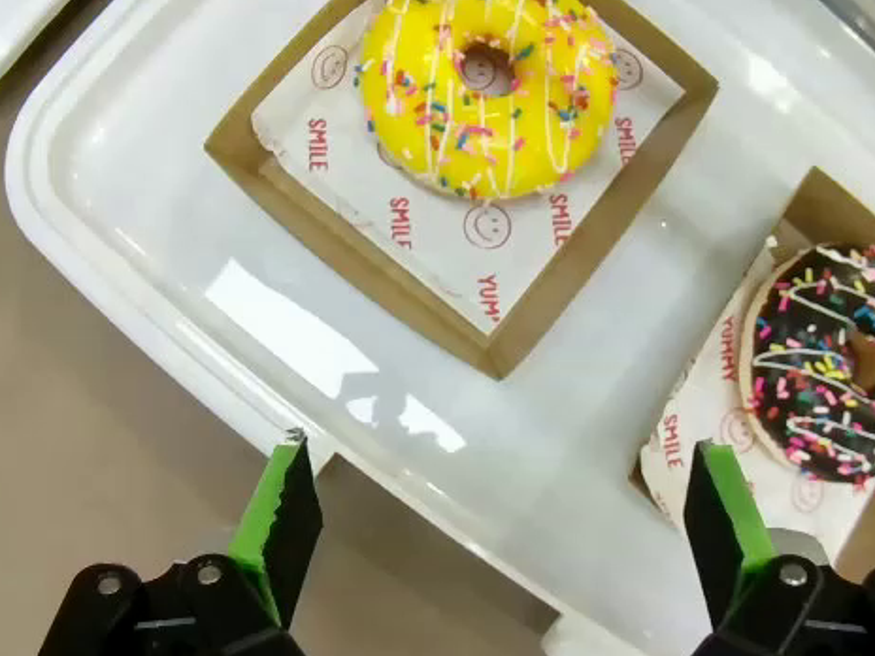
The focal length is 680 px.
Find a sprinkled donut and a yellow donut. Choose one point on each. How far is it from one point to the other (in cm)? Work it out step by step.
Sprinkled donut: pixel (843, 364), depth ≈ 22.4 cm
Yellow donut: pixel (472, 144), depth ≈ 22.6 cm
Difference across the image ≈ 15.6 cm
Depth difference = 22.6 − 22.4 = 0.2 cm
Straight-line distance = √(difference across the image² + depth difference²) = √(15.6² + 0.2²) = 15.6 cm
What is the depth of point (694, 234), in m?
0.26
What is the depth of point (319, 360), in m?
0.24
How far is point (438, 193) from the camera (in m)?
0.25
